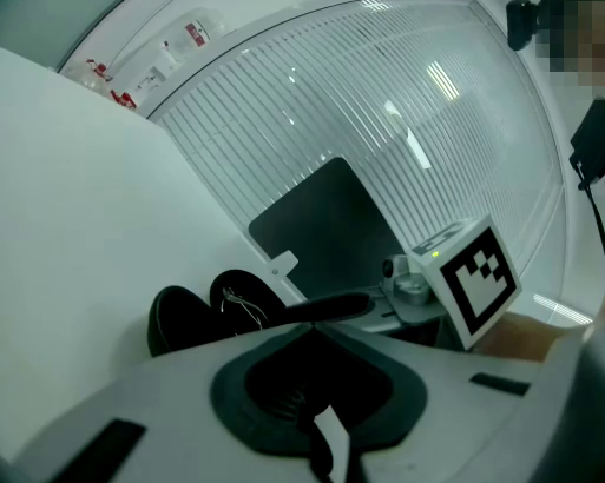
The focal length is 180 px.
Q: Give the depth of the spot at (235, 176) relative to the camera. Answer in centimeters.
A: Around 32.4 centimeters
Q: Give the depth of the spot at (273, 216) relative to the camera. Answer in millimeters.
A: Around 316 millimeters
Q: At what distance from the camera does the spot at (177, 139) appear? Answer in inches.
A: Around 11.9 inches
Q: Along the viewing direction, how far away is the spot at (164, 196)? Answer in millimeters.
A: Around 185 millimeters
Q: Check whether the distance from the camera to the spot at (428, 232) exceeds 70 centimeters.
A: No
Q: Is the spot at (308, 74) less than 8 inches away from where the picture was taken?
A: No
